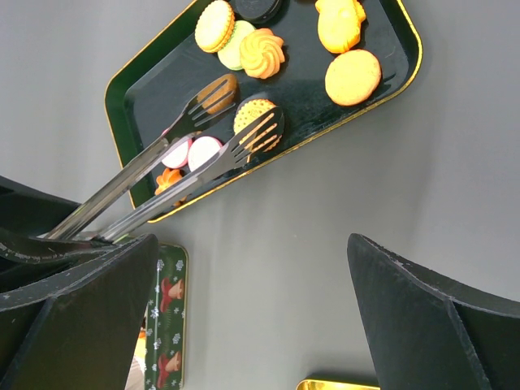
Which would be the incorrect pick if the instruction was 'take the one on the right in this view', the ridged orange cookie at (214, 30) or the round orange cookie at (353, 76)?
the ridged orange cookie
Suppose the orange patterned cookie at (262, 56) got nudged directly toward the round orange cookie at (353, 76). Would it move to the left or right in the image?
right
